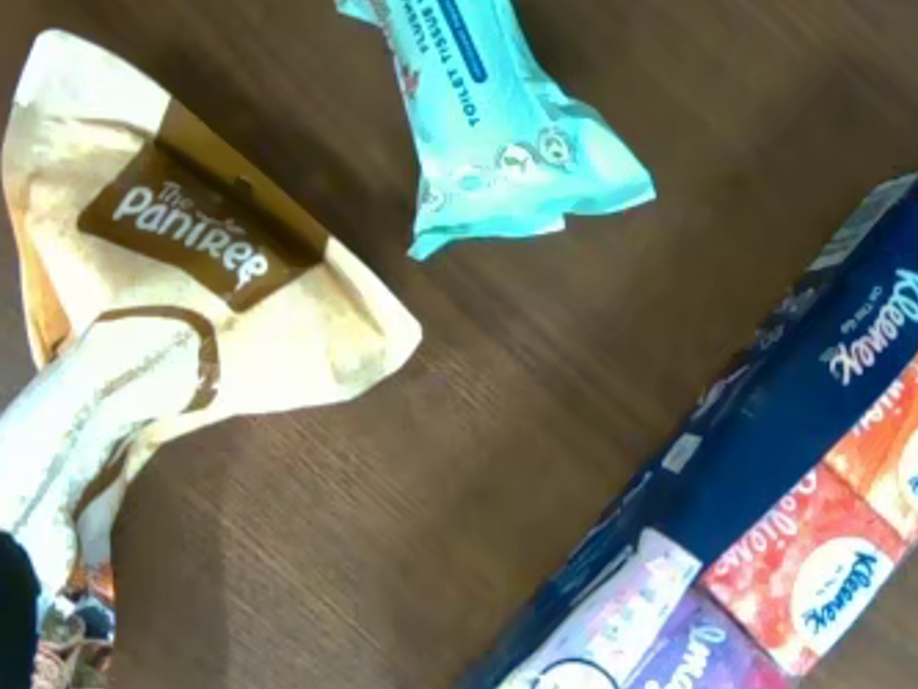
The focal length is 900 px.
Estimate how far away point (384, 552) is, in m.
0.312
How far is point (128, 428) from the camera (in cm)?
27.7
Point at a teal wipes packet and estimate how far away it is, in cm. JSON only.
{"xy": [525, 163], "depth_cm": 28.4}
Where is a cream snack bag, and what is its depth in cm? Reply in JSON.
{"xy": [213, 318], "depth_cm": 27.1}
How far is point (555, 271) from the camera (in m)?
0.330
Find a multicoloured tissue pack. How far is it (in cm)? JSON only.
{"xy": [729, 569], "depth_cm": 26.7}
